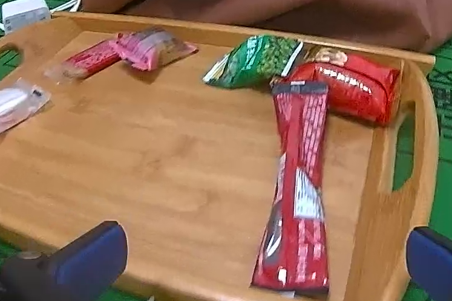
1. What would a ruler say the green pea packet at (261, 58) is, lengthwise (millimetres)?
76
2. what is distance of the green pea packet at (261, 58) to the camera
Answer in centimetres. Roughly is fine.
32
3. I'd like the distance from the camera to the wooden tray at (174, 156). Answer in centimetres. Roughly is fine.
28
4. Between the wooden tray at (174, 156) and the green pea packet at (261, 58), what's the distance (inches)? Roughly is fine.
4
